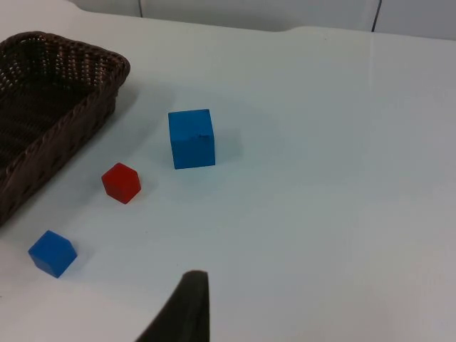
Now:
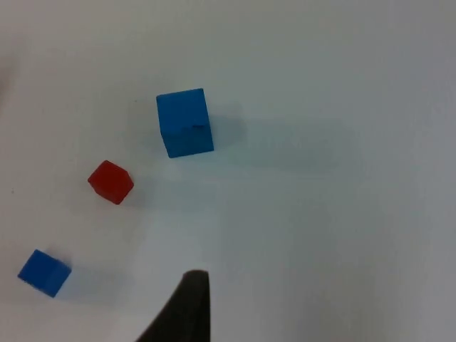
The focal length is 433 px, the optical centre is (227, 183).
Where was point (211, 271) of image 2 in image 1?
[208, 261]
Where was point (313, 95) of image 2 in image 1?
[303, 127]
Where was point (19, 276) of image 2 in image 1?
[30, 251]
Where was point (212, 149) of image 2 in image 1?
[214, 163]
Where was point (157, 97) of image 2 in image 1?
[169, 113]
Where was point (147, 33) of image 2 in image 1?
[161, 76]
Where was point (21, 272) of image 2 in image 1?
[32, 248]
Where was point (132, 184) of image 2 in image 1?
[140, 188]
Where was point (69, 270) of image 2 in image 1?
[75, 254]
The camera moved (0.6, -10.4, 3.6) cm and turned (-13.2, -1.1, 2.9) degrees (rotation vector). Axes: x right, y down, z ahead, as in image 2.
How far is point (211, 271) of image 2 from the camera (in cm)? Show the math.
Match in image 1: (208, 261)
Lens distortion: small
Corrected for the turn = (208, 261) rotated by (13.2, 1.1, -2.9) degrees = (218, 161)
Parallax in y = 161 - 271 = -110 px
Pixels from centre = 161 - 183 = -22 px
Depth = (focal length × move down - pixels from centre × move ahead) / parallax = (433 × (-10.4) - (-22) × 3.6) / (-110) = (-4503.2 - (-79.2)) / (-110) = -4424 / (-110) = 40.2 cm
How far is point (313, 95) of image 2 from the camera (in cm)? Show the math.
Match in image 1: (303, 127)
Lens distortion: small
Corrected for the turn = (303, 127) rotated by (13.2, 1.1, -2.9) degrees = (311, 16)
Parallax in y = 16 - 95 = -79 px
Pixels from centre = 16 - 183 = -167 px
Depth = (focal length × move down - pixels from centre × move ahead) / parallax = (433 × (-10.4) - (-167) × 3.6) / (-79) = (-4503.2 - (-601.2)) / (-79) = -3902 / (-79) = 49.4 cm
